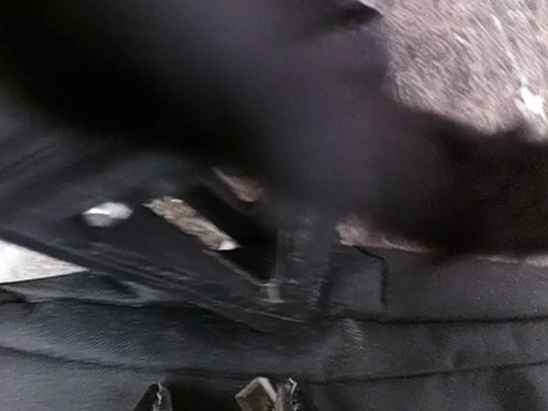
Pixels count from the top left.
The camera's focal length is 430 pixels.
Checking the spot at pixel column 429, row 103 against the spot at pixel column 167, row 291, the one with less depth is the spot at pixel column 167, row 291.
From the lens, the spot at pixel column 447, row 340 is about one hundred twenty-four millimetres away.
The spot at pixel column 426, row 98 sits two hundred twelve millimetres from the camera.
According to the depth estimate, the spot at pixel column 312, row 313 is one hundred eight millimetres from the camera.
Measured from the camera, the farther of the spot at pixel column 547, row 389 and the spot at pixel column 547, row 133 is the spot at pixel column 547, row 133.
